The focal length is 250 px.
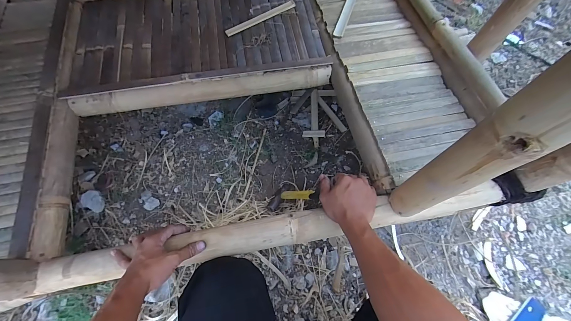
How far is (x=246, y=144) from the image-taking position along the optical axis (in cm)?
84.4

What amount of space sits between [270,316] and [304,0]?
2.879 ft

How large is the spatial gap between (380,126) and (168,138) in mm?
675

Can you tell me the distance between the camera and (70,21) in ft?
2.44

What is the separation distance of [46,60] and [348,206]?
0.86 m

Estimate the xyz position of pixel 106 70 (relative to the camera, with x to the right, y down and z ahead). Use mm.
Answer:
(-484, -244, 675)

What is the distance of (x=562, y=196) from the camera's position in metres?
0.75

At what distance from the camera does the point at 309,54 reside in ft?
2.35

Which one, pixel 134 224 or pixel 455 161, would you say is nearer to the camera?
pixel 455 161

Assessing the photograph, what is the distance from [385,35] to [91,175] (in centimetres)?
101.5

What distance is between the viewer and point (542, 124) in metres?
0.21

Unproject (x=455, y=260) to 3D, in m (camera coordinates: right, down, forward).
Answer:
(0.456, 0.268, 0.672)

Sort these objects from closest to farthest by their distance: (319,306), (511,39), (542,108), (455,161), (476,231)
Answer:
(542,108) → (455,161) → (319,306) → (476,231) → (511,39)

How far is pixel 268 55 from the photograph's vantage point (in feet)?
2.31

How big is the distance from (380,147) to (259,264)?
443mm

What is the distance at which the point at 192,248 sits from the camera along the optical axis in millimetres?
465

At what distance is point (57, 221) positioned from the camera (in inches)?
21.13

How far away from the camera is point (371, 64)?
0.67m

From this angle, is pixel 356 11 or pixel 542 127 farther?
pixel 356 11

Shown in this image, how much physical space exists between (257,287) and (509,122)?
413mm

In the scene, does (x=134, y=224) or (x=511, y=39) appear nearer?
(x=134, y=224)

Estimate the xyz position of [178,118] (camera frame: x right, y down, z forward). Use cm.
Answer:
(-39.3, -15.4, 92.0)

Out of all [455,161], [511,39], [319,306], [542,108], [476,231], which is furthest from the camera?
[511,39]
